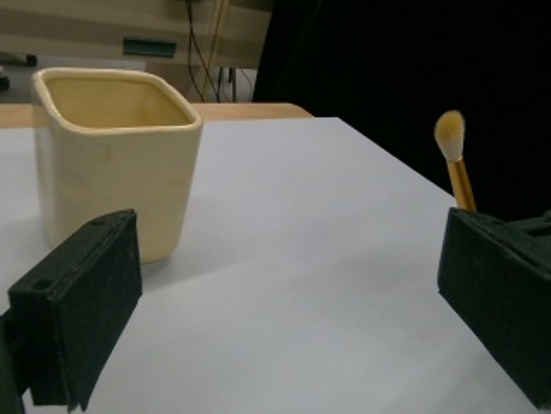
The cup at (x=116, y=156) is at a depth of 18 centimetres.
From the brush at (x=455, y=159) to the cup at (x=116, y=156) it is 16 centimetres.
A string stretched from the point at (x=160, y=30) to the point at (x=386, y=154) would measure 115 centimetres.
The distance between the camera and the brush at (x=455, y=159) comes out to 16 centimetres.
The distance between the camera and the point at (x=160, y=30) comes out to 137 centimetres.
